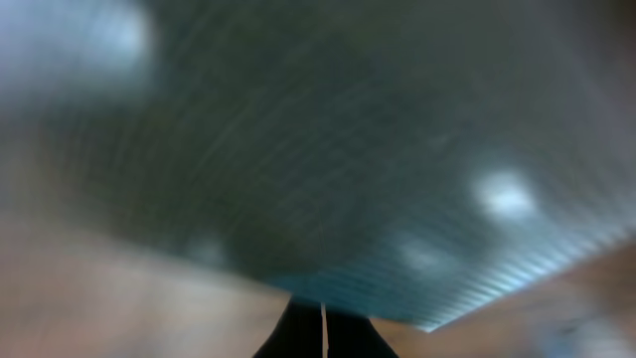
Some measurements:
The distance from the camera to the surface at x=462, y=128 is 7.5 cm.
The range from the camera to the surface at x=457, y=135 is 7.6 cm.
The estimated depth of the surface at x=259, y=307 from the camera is 10.2 cm.
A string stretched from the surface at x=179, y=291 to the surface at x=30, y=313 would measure 3.8 cm.
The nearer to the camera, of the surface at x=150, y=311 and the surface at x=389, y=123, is the surface at x=389, y=123.
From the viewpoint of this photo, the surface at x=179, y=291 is 9.1 cm away.
